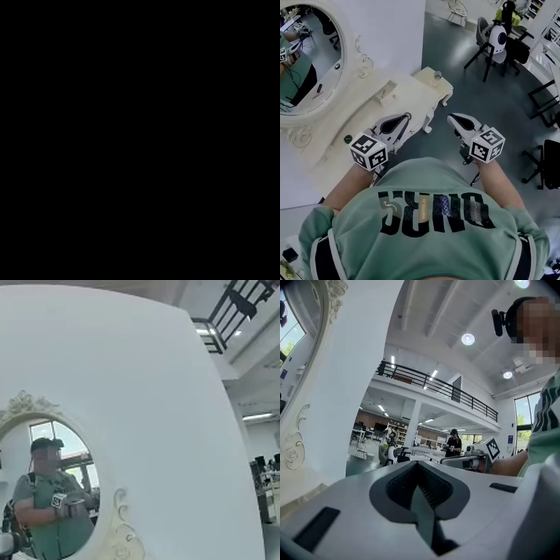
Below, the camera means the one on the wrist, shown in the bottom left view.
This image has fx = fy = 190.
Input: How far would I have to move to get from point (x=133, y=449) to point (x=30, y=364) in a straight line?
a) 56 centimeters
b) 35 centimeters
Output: a
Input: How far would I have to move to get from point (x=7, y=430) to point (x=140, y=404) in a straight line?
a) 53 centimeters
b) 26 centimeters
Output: a
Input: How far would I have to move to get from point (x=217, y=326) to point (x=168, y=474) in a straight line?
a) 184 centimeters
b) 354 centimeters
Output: b
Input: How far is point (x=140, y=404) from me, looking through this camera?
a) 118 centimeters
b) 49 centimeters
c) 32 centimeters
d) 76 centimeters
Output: d
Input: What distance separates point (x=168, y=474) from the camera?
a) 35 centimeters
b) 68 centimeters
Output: b
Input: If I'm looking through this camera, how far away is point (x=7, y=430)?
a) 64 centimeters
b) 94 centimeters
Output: a
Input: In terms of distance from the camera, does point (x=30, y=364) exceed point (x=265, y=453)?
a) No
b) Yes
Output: a
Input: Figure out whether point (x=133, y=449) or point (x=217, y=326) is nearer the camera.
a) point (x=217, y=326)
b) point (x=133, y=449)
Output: b
